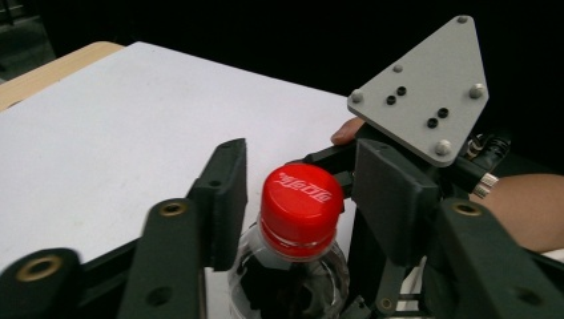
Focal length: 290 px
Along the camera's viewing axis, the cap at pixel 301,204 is 10 cm out.
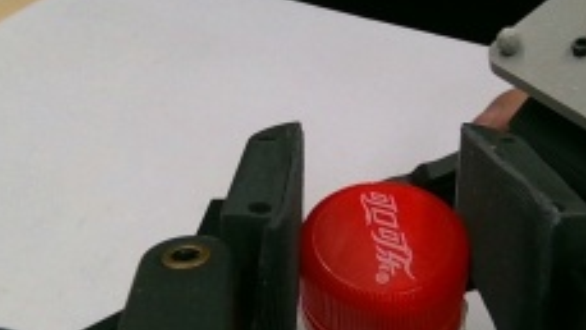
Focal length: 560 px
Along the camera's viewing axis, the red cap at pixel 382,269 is 10 cm out.
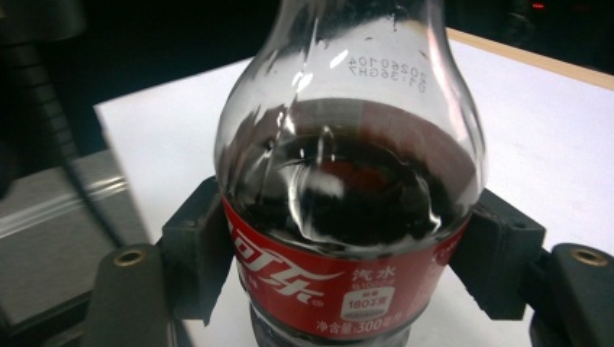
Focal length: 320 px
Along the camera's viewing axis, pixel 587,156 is 28 cm out.
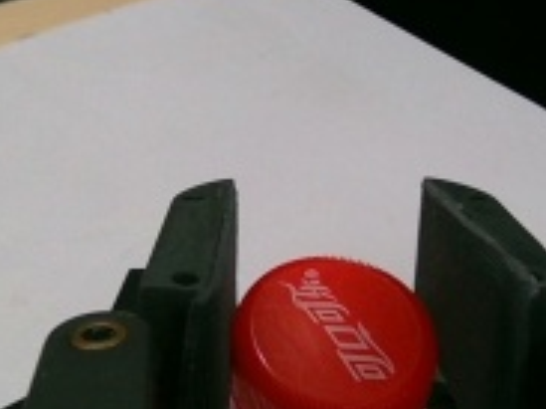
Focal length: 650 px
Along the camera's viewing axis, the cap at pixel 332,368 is 9 cm out.
